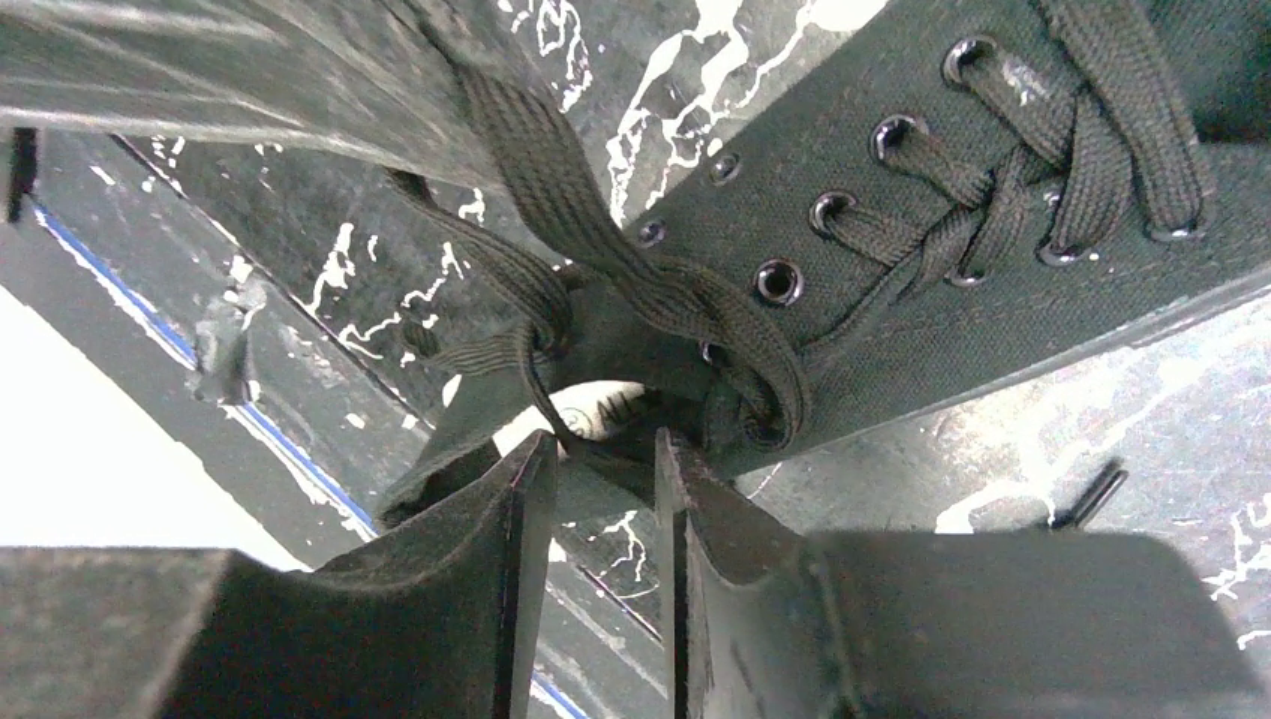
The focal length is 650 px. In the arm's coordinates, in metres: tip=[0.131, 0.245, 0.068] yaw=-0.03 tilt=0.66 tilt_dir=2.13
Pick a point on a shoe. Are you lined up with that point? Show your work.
Shoe: at (982, 210)
Spot straight below the gripper: (605, 439)
Offset right in the image ~ 0.071 m
Offset up in the image ~ 0.054 m
Image right, in the arm's axes = (cos(yaw), sin(yaw)) = (cos(-0.03), sin(-0.03)) = (1.000, -0.030)
Image up, in the arm's axes = (-sin(yaw), cos(yaw)) = (0.030, 1.000)
Move = offset right * image right + offset up * image up = 0.071 * (1.000, -0.030) + 0.054 * (0.030, 1.000) = (0.073, 0.052) m
Target = tip + move = (0.131, 0.245) + (0.073, 0.052) = (0.204, 0.297) m
Length of the move = sqrt(0.073**2 + 0.052**2) = 0.090 m
Lined up (within 0.02 m)? 0.090 >= 0.02, so no
